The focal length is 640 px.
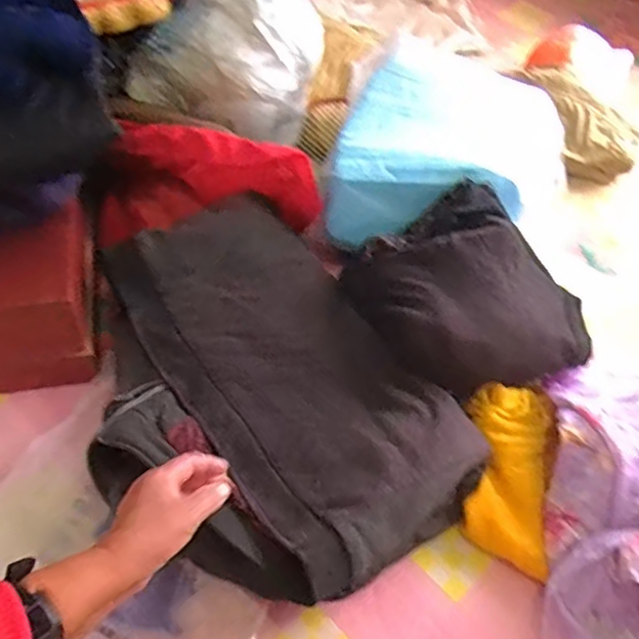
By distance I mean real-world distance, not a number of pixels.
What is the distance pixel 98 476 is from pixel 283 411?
22.9 centimetres

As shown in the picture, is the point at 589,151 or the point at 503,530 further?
the point at 589,151

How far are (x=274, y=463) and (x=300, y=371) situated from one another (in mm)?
129

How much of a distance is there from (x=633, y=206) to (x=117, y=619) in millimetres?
1079

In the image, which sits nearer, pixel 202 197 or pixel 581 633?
pixel 581 633

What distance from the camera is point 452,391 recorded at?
2.476 ft

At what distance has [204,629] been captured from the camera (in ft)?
2.10

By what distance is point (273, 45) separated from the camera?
35.42 inches

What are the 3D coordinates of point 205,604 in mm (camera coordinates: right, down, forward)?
(-117, 293, 654)

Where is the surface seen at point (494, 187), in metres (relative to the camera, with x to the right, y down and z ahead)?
(0.239, -0.181, 0.872)

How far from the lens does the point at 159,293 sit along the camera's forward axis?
0.78 metres

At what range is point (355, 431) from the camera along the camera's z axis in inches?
27.34

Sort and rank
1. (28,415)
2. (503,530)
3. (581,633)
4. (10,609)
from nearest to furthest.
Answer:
(10,609), (581,633), (503,530), (28,415)

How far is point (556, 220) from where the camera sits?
3.383 feet

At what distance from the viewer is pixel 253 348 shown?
775mm

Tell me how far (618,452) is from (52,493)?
62.3cm

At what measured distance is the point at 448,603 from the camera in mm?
693

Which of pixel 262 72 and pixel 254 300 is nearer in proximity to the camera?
pixel 254 300

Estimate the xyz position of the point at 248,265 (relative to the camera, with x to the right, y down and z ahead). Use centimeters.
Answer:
(-9.2, -7.0, 82.7)

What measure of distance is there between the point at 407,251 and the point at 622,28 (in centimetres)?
127.1

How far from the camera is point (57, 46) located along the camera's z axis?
0.69m

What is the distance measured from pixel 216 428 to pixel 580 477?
15.71 inches

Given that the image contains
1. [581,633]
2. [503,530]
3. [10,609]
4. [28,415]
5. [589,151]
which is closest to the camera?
[10,609]
